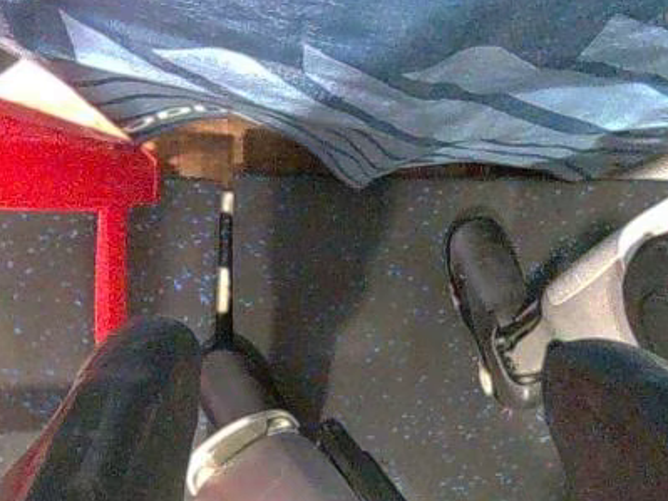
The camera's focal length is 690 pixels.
What's the camera's distance to point <390, 222>? 67.8 centimetres
Give me the depth of point <508, 245>. 67.4 centimetres
Is point <198, 242> more distant from the camera than 200 centimetres? (Y/N) N
Point <318, 126> — depth? 47.7 centimetres
Not the pixel distance, the real one: how far is point <467, 61> from point <620, 361>? 25.4 centimetres
